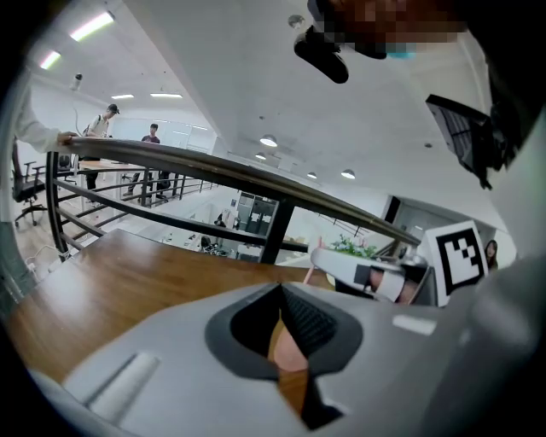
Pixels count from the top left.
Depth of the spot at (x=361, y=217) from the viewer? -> about 500 mm
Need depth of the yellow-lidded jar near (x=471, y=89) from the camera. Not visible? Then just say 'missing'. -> missing
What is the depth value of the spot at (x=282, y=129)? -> about 3714 mm
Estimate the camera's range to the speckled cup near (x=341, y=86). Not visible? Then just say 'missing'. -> missing
